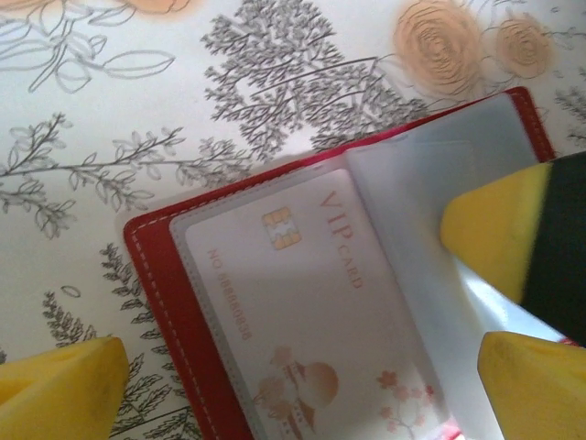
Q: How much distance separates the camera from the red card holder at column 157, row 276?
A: 9.9 cm.
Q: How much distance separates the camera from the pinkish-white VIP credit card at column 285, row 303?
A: 10.5 cm.
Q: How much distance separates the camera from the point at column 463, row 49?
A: 14.2 cm.
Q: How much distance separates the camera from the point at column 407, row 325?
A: 11.3 cm.
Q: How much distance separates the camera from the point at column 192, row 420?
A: 10.4 cm.
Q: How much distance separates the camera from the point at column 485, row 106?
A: 13.4 cm.
